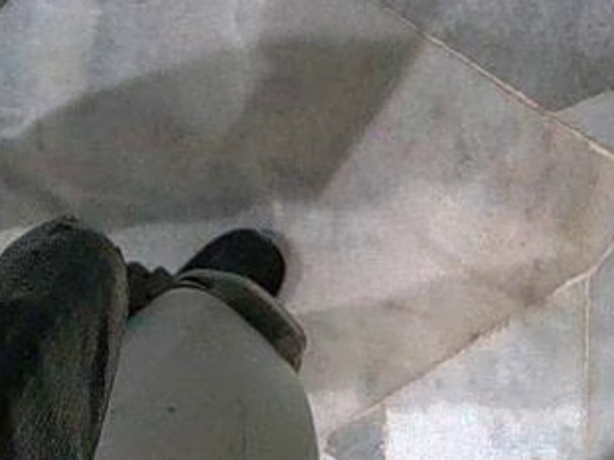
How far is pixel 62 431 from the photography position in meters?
0.076

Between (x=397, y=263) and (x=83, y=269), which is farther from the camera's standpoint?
(x=397, y=263)

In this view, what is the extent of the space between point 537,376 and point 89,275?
592 mm

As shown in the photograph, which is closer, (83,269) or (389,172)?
(83,269)

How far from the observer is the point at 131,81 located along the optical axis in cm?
61.3

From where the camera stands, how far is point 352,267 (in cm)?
62.3

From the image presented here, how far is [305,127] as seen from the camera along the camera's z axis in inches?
24.37

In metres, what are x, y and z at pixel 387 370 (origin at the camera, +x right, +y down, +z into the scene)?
(0.064, 0.111, 0.626)

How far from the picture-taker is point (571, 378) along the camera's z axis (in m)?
0.631

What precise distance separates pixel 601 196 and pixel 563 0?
6.09 inches

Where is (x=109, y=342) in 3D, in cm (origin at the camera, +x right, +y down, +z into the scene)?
(-2.3, 1.3, 9.4)

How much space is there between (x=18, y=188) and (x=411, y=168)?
30.4cm

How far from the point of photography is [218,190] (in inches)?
24.34

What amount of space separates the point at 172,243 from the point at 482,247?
0.795 ft

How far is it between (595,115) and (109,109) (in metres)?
0.378

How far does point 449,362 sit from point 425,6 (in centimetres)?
27.8

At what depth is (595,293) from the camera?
63.0 cm

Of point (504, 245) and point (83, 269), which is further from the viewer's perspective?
point (504, 245)

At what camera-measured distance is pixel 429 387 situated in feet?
2.059

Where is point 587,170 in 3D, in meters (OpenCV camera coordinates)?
(0.220, -0.046, 0.627)

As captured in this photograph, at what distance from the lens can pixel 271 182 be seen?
0.619 meters
